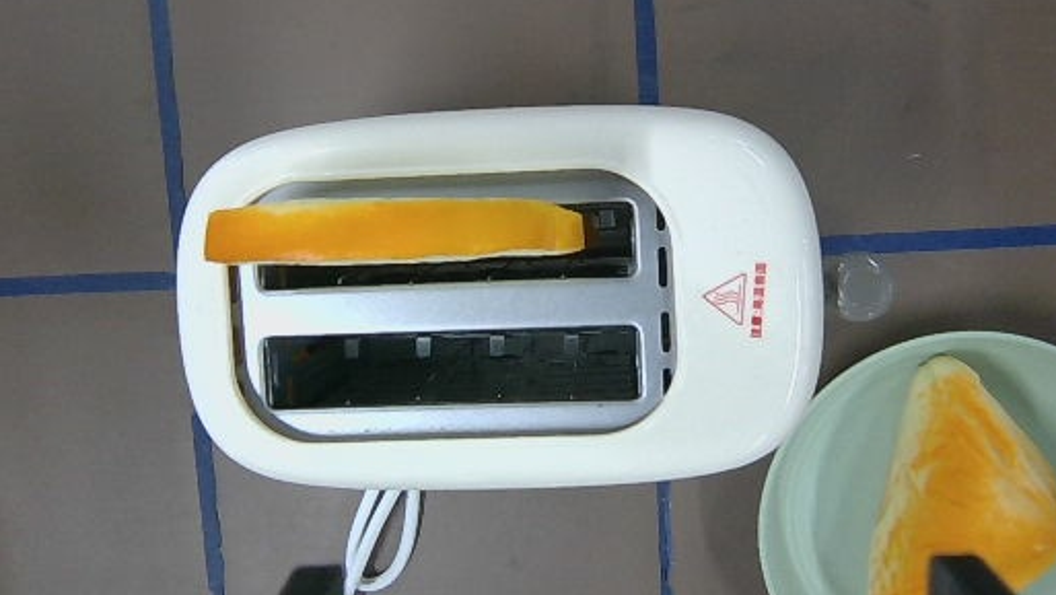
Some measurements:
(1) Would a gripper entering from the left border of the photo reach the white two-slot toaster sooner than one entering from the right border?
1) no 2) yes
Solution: 1
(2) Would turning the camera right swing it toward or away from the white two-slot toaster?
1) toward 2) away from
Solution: 1
